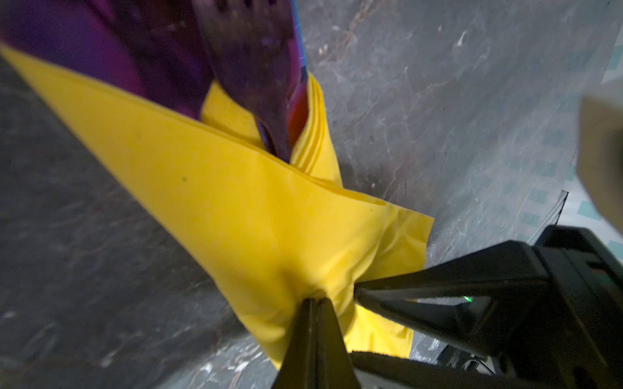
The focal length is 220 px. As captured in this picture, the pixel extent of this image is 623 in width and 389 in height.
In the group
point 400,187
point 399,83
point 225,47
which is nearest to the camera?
point 225,47

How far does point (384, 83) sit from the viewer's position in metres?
0.090

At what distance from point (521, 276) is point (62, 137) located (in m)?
0.148

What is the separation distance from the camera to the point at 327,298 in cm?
9.0

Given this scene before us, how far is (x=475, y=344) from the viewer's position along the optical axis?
0.378ft

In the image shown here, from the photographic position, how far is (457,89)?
0.119m

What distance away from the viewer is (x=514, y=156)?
200mm

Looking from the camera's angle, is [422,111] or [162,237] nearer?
[162,237]

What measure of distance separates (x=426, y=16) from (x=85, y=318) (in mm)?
151

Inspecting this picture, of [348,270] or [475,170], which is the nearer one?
[348,270]

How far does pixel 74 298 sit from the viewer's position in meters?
0.055

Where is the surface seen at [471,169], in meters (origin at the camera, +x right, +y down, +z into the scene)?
(0.113, -0.012, 0.158)

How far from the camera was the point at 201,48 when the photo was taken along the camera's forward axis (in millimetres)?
52

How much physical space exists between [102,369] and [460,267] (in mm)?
134

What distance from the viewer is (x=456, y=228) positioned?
17.6 centimetres

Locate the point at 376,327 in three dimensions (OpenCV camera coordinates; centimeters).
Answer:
(3.8, 8.2, 13.6)

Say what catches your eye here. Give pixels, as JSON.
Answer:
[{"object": "napkin", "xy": [252, 219]}]
